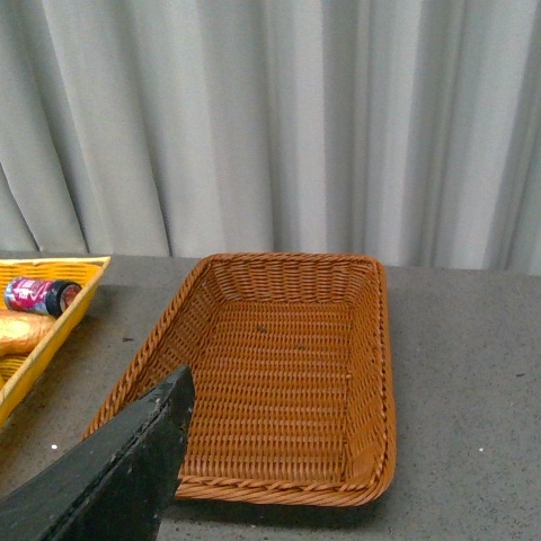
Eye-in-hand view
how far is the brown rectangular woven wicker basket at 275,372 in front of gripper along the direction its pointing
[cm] Approx. 29.3 cm
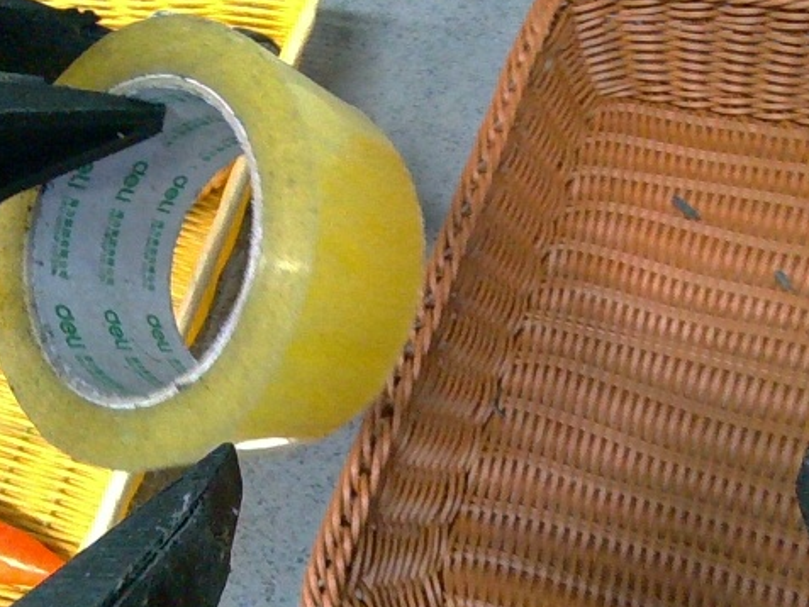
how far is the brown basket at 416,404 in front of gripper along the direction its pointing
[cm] Approx. 14.2 cm
